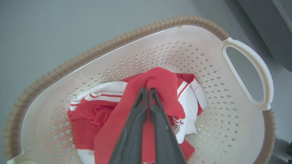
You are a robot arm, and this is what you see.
Please report the distance between the lens and the basket @ (113, 42). Answer in inches. Round it. -> about 6 inches
Can you tell how far the surface at (70, 141) is from the camera? Answer in inches. Round it. -> about 7 inches
distance from camera to the surface at (51, 60)? Answer in inches. Round it. -> about 10 inches
Length of the straight line joining the basket @ (113, 42) and the surface at (70, 141)? Answer in inches. Round it. -> about 6 inches
Find the real distance, not the image one, between the surface at (51, 60) and the surface at (193, 40). Answer in inches. Round it. -> about 12 inches
Tell me if the surface at (34, 157) is farther away than the surface at (193, 40). (yes/no) -> no
What is the distance between the camera and the surface at (261, 116)? Answer in inches. Round it. -> about 6 inches
